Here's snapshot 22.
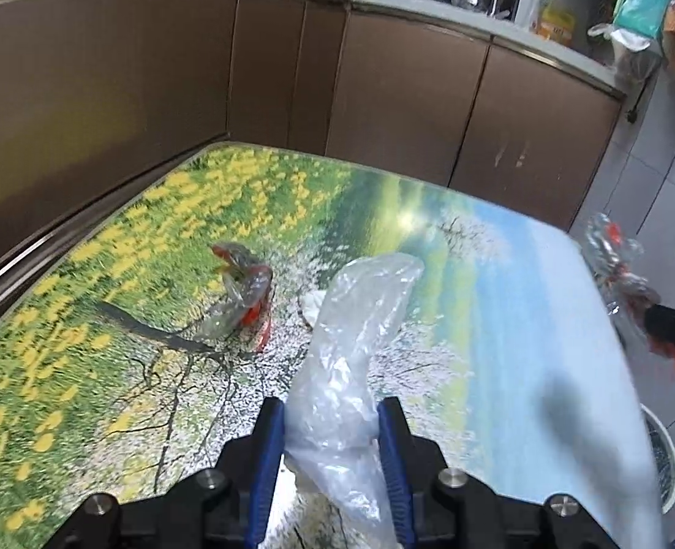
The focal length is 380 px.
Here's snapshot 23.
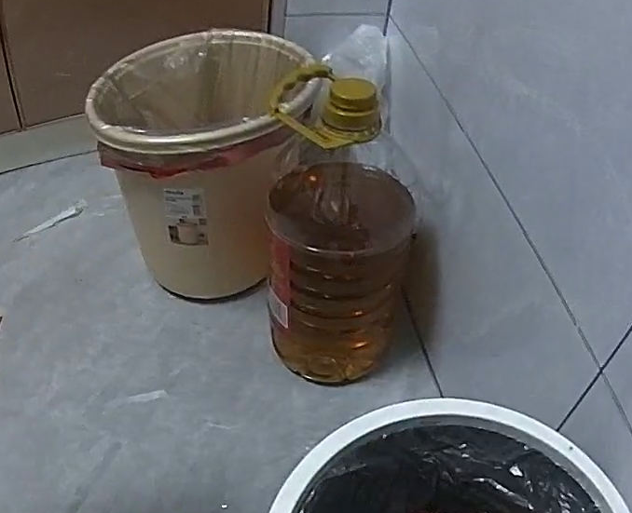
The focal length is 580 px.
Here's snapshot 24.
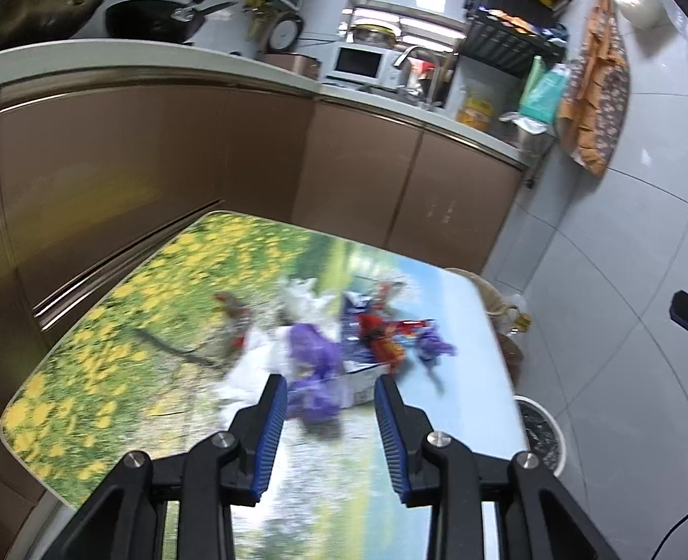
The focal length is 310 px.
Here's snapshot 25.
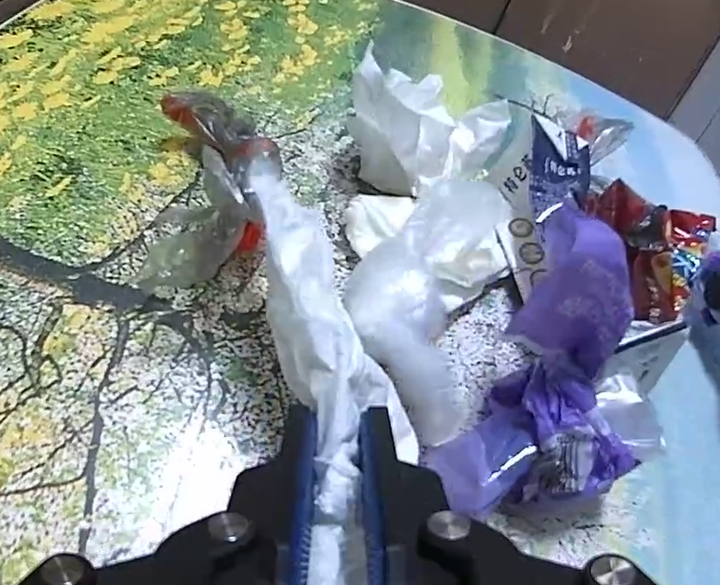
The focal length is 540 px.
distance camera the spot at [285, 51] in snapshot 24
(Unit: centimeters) The depth is 135.7 cm.
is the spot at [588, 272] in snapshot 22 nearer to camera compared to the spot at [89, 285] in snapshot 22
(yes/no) No.
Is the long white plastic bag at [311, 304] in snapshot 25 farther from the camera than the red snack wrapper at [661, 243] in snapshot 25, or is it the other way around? Farther: the red snack wrapper
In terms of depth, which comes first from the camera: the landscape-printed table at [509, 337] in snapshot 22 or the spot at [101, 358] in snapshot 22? Looks like the spot at [101, 358] in snapshot 22.
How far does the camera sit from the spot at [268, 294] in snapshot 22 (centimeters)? Maybe 28.0 cm.
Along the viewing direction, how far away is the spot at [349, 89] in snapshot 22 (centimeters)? It's about 112.6 cm away.
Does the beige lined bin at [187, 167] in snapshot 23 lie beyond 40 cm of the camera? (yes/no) Yes.
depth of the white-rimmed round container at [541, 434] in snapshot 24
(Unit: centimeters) 58.0 cm, roughly.
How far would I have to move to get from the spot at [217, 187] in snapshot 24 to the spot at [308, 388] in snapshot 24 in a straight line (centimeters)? Roughly 63.5 cm.
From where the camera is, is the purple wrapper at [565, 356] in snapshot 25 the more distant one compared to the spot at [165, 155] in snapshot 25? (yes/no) No.
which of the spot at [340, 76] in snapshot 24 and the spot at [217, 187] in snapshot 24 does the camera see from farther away The spot at [340, 76] in snapshot 24 is the more distant one.
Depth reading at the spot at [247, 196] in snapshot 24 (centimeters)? It's 88.7 cm away.
